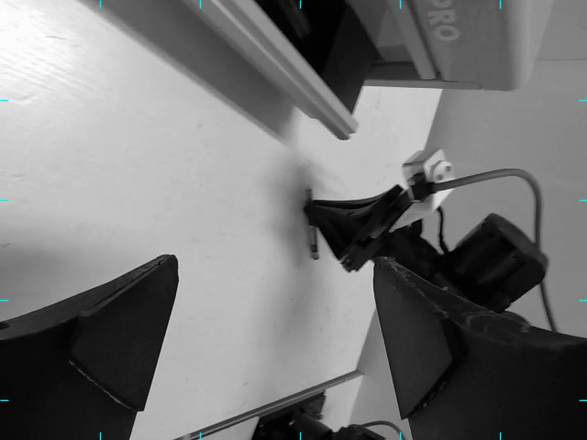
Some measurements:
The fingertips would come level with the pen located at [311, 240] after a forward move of 0.206 m.
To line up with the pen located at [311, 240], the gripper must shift right.
